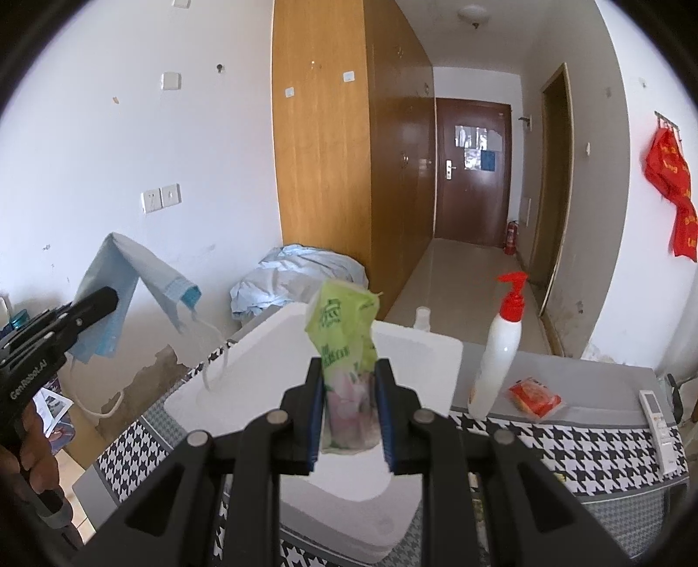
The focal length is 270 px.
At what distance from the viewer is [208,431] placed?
5.31 inches

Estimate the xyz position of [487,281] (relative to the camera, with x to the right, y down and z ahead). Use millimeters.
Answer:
(1352, -152, 2382)

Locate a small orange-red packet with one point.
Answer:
[534,397]

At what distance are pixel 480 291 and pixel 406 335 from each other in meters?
2.285

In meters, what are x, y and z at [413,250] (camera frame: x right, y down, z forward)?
(0.615, -0.444, 2.482)

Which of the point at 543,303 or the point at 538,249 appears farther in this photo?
the point at 538,249

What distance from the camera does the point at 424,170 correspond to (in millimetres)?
2459

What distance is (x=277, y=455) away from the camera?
6.7 centimetres

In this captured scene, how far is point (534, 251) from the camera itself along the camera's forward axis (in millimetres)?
2149

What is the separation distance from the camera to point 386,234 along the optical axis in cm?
160.2

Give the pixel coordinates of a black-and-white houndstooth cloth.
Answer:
(567, 444)

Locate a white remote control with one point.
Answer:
[658,423]

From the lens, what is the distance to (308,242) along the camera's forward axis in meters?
1.542

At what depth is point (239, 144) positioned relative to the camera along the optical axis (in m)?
1.110

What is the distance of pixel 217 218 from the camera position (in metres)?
1.127

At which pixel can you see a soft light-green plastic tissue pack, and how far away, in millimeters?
(346, 349), 101 millimeters

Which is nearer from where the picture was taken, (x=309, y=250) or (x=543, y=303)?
(x=309, y=250)

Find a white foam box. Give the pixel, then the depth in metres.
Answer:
(418, 349), 0.215 metres

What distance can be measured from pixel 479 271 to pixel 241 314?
235.9 centimetres

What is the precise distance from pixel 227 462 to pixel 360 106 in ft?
4.559

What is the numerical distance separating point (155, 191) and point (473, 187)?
349.6 centimetres

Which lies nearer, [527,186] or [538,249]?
[538,249]
